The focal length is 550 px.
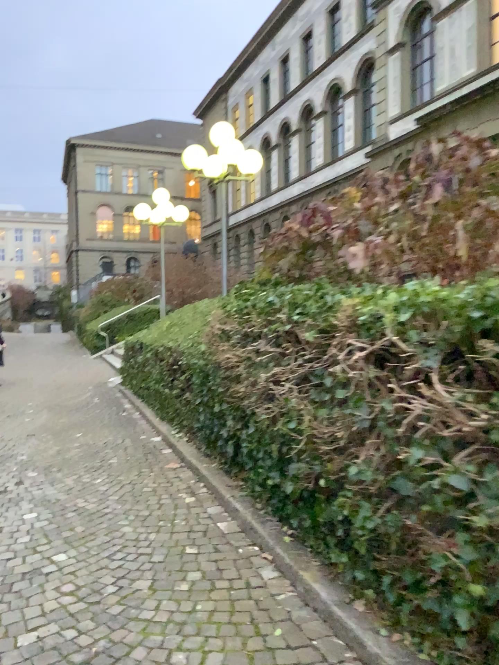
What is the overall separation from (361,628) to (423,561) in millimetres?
487

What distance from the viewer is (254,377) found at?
13.1ft

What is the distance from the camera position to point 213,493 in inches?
166

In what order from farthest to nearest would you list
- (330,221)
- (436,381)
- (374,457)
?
(330,221) > (374,457) > (436,381)

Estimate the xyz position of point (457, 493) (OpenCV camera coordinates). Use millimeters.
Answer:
(764, 616, 2012)

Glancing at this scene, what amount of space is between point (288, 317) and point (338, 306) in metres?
0.65

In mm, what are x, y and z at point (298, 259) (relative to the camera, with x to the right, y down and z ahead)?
(406, -526, 4422)

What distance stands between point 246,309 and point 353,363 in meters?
1.69

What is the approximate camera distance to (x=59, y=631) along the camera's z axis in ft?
8.14

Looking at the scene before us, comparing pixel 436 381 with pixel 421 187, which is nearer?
pixel 436 381

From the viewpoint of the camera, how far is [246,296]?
4359 millimetres

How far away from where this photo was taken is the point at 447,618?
2.04 metres

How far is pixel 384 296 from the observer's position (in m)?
2.62

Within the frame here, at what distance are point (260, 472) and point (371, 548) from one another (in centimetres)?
121

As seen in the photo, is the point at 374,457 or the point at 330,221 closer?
the point at 374,457

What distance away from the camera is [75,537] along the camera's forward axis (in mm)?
3516

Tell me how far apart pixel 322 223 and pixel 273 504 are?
76.8 inches

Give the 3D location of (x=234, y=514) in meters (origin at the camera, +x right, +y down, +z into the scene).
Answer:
(-0.10, 1.29, 3.74)

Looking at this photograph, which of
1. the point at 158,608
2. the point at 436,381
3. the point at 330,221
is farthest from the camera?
the point at 330,221

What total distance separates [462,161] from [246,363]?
204 cm

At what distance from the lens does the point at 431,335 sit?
2297 mm

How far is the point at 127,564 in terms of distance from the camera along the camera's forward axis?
10.3 ft

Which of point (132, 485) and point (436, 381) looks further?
point (132, 485)
